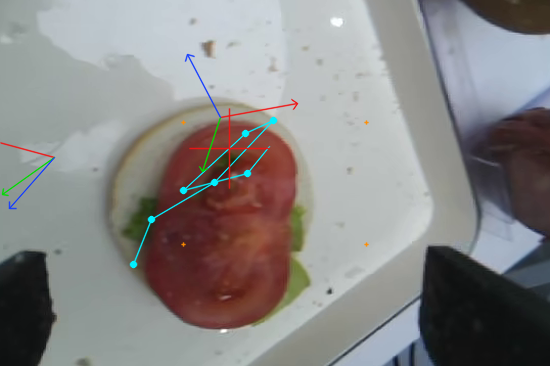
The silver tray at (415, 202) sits 19.3 cm from the gripper's fingertips.
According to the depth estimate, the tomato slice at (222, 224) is 20.4 cm from the camera.
